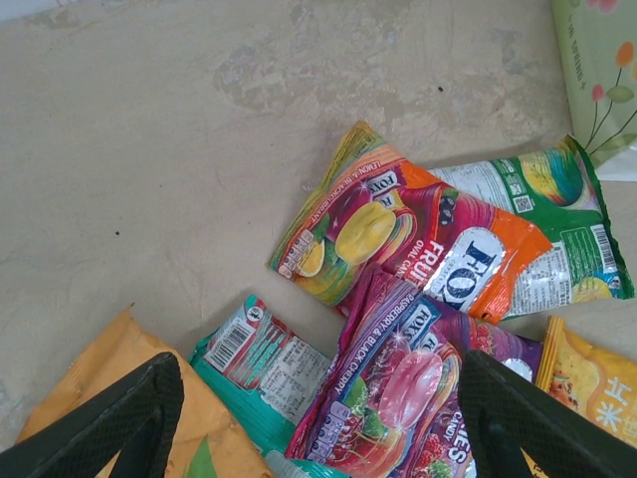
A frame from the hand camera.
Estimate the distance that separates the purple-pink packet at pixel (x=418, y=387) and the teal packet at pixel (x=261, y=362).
About 10.4 centimeters, straight-line.
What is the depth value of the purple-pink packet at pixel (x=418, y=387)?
It's roughly 23.7 centimeters from the lens.
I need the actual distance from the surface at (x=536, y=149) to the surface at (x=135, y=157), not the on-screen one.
Close to 35.6 centimeters.
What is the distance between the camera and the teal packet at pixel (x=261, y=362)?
Its depth is about 26.4 centimeters.
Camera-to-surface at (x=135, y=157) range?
34.0 centimeters, roughly.
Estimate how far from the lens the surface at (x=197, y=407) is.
22.1 centimeters, roughly.
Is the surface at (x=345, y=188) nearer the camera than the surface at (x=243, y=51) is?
Yes
